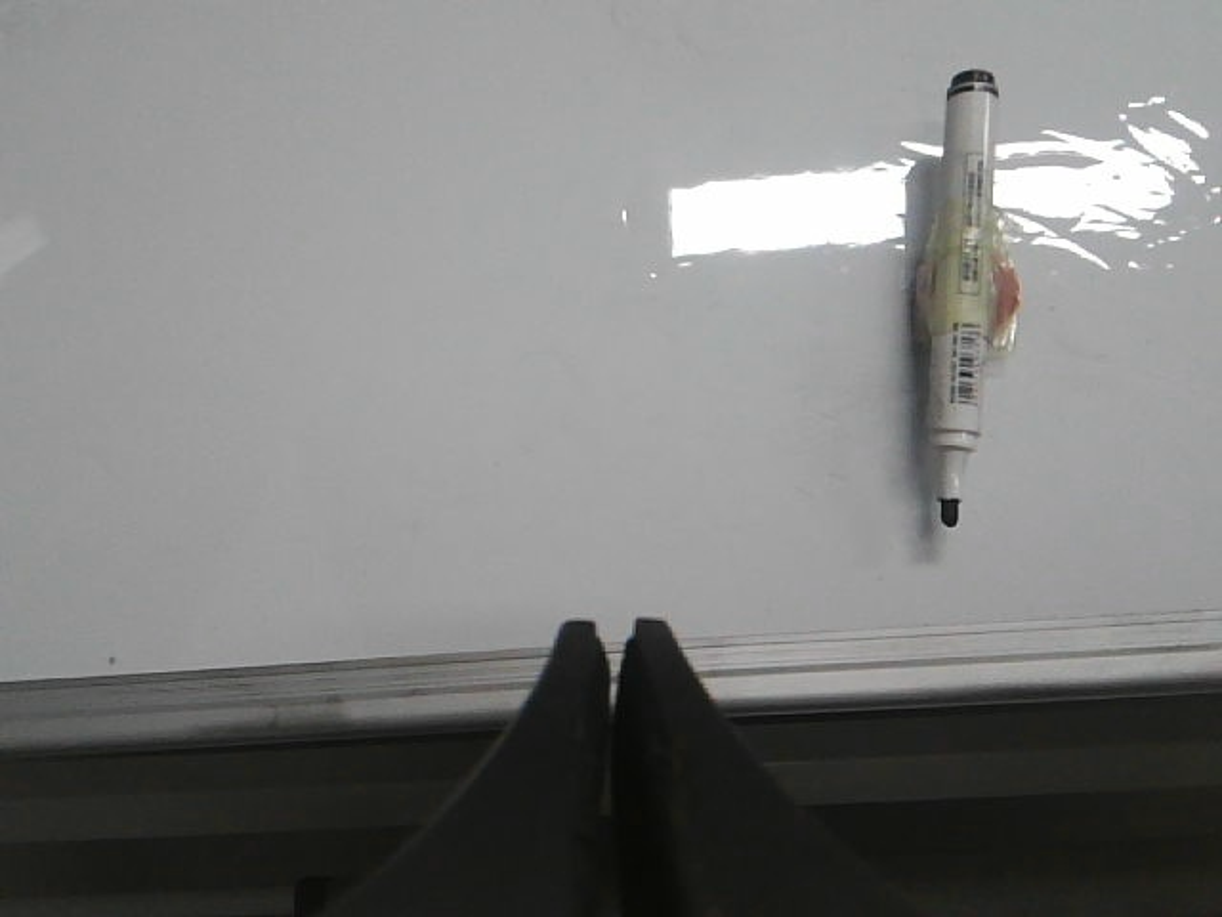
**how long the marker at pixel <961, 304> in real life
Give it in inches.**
around 5.5 in

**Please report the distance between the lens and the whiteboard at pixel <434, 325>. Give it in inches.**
around 11.8 in

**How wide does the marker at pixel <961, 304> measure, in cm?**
around 1.7 cm

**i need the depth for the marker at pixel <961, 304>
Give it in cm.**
around 27.0 cm

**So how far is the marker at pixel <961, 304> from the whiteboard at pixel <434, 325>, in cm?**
around 15.9 cm

